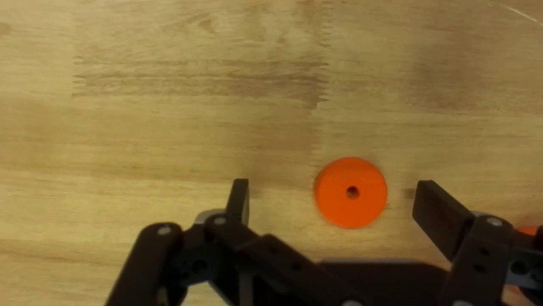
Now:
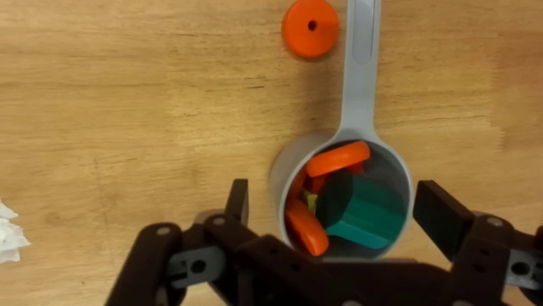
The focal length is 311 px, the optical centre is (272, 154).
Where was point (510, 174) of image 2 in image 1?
out of view
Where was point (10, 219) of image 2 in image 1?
out of view
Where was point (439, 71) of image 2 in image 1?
out of view
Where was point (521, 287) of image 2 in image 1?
on the gripper
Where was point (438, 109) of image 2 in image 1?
out of view
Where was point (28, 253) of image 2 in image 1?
out of view
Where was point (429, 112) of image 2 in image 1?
out of view
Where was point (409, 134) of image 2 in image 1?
out of view
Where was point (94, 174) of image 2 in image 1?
out of view
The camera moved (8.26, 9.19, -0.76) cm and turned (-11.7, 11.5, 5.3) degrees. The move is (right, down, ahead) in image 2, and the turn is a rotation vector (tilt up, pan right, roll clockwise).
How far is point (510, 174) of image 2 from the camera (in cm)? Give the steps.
Match in image 1: out of view, so can't triangulate
Depth ≈ 28.3 cm
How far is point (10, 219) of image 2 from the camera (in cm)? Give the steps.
Match in image 1: out of view, so can't triangulate
Depth ≈ 20.0 cm
